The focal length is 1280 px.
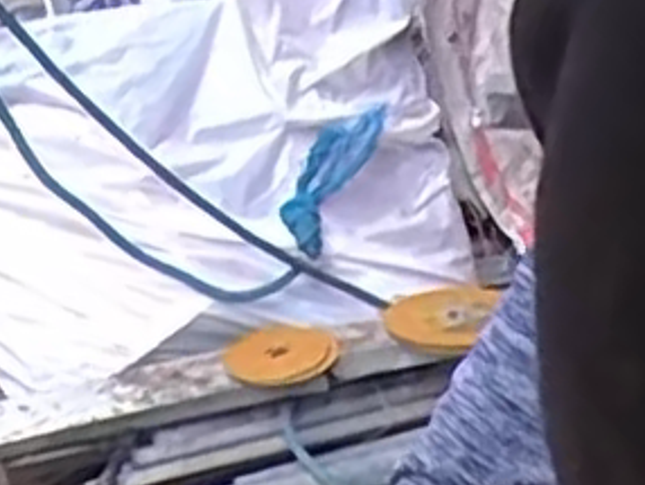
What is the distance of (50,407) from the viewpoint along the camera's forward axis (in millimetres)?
846

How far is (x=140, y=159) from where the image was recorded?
35.76 inches

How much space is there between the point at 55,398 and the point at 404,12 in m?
0.397

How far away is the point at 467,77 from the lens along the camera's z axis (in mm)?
1123

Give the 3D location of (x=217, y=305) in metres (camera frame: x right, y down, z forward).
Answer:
(-0.074, 0.044, 0.899)

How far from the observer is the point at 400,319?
2.944 ft

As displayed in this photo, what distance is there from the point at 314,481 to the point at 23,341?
239 mm

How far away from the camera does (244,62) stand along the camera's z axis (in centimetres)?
93.6

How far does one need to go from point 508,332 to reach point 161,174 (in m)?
0.488

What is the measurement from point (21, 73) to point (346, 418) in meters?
0.335

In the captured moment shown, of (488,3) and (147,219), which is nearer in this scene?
(147,219)

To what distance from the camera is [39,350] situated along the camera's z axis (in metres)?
0.911

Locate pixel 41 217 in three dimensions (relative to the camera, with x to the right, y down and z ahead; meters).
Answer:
(-0.201, -0.018, 0.919)

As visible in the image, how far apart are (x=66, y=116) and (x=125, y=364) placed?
179mm

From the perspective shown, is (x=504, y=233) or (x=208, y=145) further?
(x=504, y=233)

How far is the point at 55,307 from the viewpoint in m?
0.918

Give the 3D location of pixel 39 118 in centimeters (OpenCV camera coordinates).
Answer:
(-20.0, -8.8, 90.9)

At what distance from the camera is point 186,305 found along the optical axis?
2.950 ft

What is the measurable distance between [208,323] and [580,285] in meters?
0.764

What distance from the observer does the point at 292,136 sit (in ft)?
3.062

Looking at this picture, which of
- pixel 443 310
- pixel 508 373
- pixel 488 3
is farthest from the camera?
pixel 488 3

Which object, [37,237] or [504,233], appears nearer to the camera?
[37,237]

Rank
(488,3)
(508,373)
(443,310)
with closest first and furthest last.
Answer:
1. (508,373)
2. (443,310)
3. (488,3)
